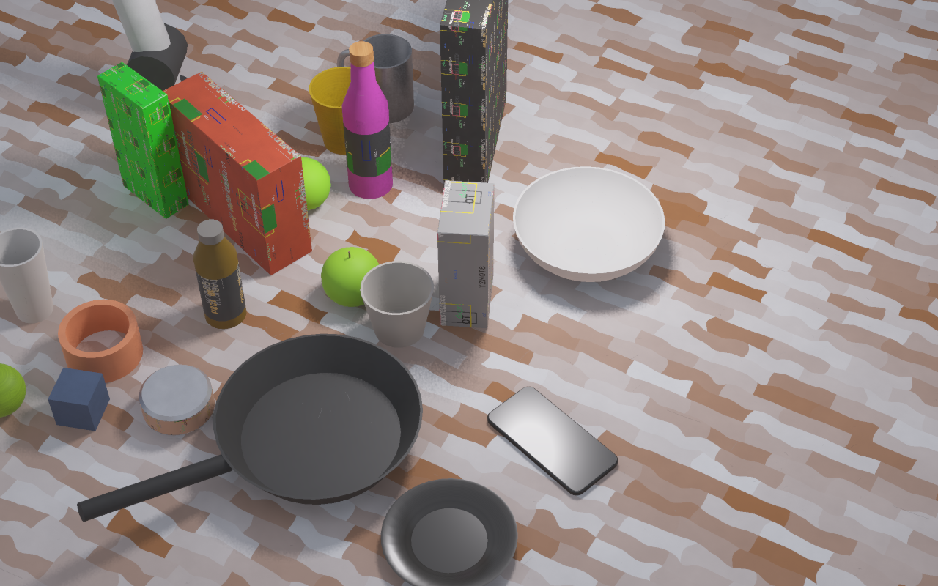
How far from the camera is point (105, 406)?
1.80 metres

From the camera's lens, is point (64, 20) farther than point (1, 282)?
Yes

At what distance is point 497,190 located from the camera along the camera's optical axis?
6.724ft

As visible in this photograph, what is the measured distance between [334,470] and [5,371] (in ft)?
1.33

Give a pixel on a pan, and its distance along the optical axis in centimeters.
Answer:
[301, 425], 177.7 centimeters

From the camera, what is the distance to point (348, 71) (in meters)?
2.08

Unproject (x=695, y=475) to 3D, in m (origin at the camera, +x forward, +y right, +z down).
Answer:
(1.730, 0.258, 0.209)

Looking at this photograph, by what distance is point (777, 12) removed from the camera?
2311 mm

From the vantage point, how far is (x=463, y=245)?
1.78m

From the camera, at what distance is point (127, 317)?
1838 mm

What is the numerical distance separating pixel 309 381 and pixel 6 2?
36.18 inches

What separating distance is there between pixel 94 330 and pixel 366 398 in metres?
0.36

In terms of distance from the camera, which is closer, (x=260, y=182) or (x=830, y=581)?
(x=830, y=581)

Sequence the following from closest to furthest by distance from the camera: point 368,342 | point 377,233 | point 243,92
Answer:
point 368,342
point 377,233
point 243,92

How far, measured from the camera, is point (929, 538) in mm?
1672

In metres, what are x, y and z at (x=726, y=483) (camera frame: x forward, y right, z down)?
(1.723, 0.293, 0.216)

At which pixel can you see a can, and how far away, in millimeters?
(176, 399), 1764 millimeters

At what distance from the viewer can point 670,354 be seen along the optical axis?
1.85 m

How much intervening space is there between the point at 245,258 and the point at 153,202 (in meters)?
0.16
